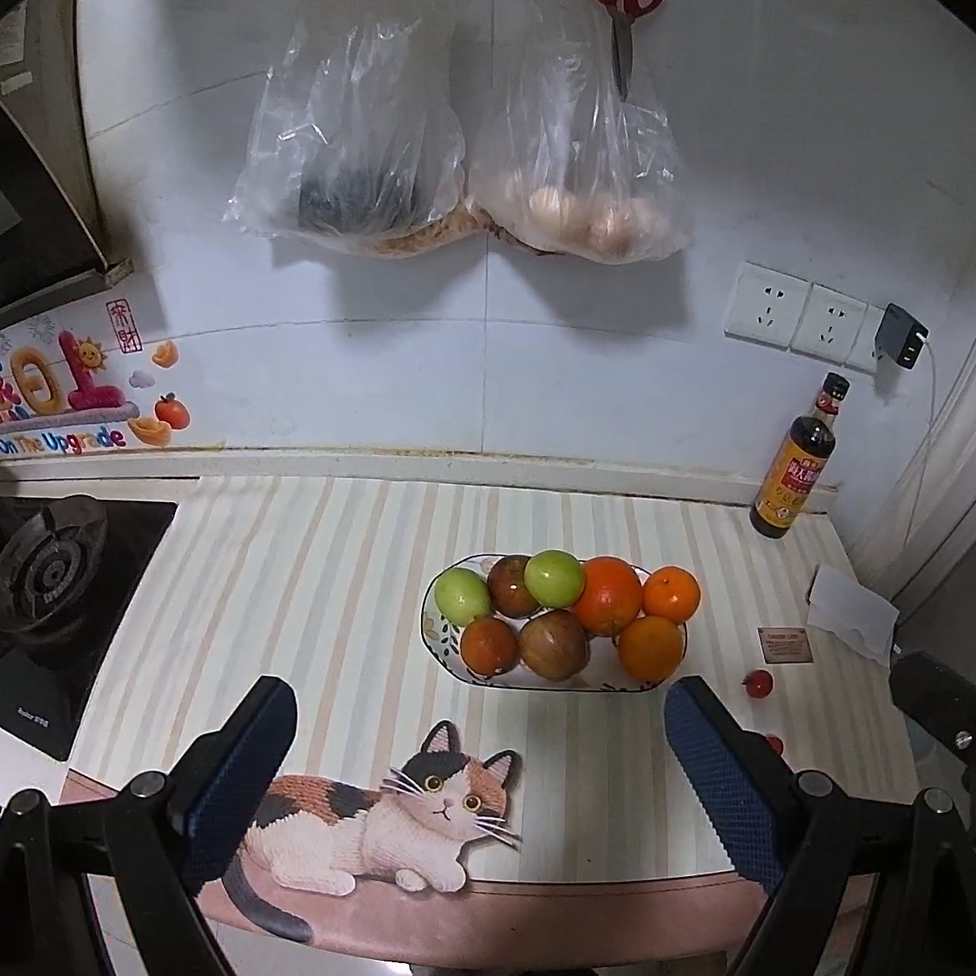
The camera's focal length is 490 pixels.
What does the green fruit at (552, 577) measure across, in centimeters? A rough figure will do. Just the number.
6
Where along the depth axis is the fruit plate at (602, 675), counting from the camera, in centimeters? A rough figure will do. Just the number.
47
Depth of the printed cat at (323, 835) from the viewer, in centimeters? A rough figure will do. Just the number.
37
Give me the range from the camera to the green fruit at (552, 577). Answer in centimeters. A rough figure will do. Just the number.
44
